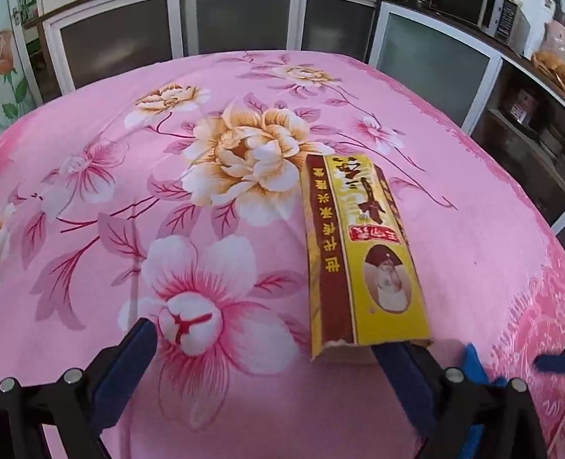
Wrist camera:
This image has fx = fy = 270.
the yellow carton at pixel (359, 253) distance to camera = 11.2 cm
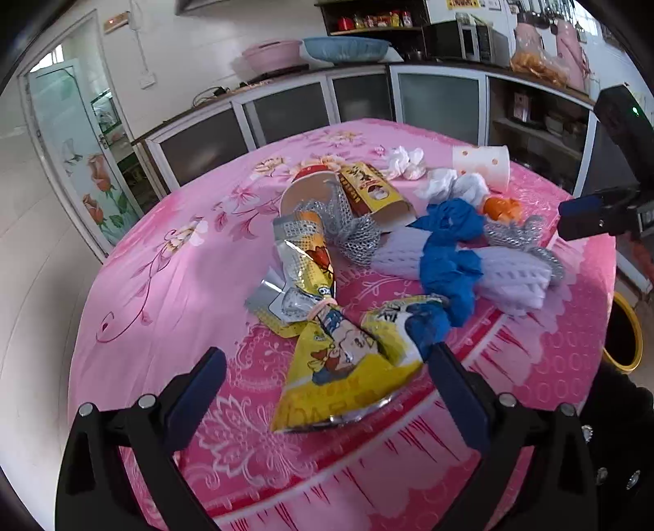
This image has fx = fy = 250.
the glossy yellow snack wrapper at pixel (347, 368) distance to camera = 11.1 cm
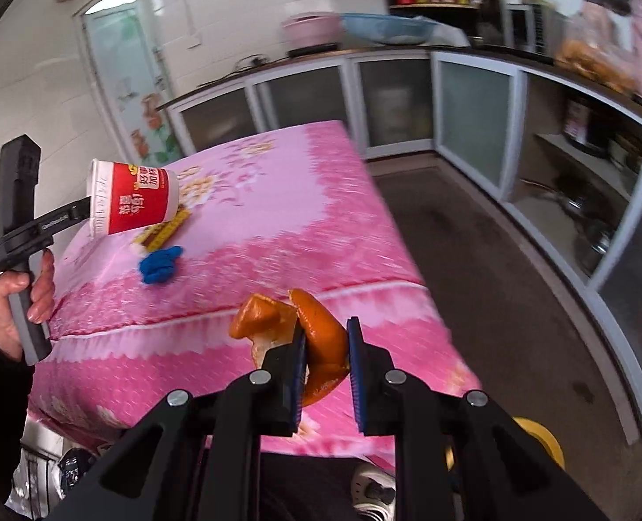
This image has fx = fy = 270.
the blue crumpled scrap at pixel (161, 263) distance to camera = 33.8 cm
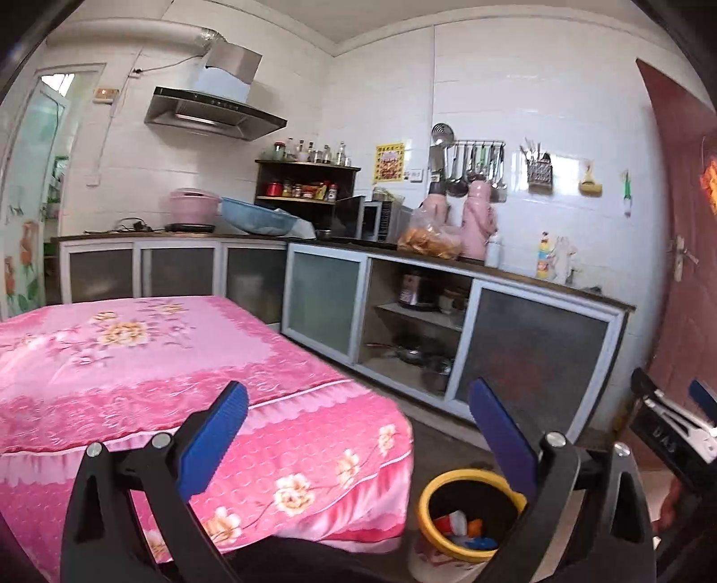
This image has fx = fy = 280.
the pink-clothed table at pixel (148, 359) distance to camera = 36.7 cm
